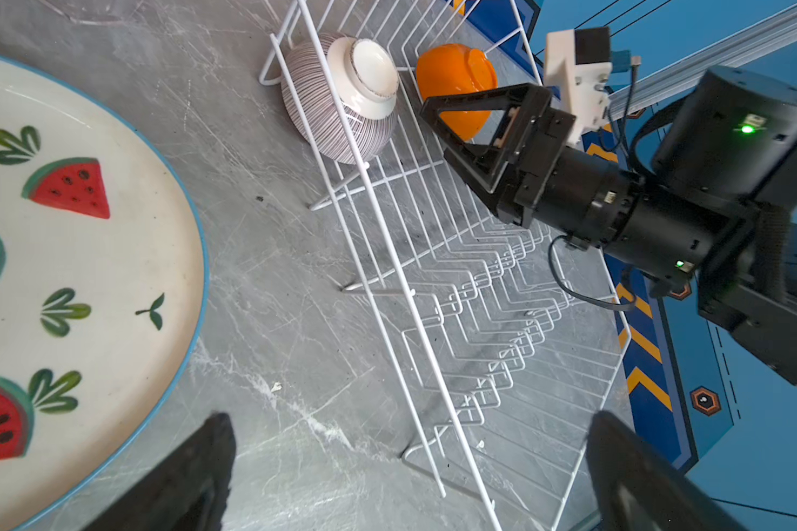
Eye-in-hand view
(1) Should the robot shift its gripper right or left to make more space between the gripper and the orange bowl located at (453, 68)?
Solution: Left.
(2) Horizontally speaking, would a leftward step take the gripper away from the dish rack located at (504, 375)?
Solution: Yes.
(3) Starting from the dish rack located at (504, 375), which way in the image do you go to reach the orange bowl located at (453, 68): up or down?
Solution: Up.
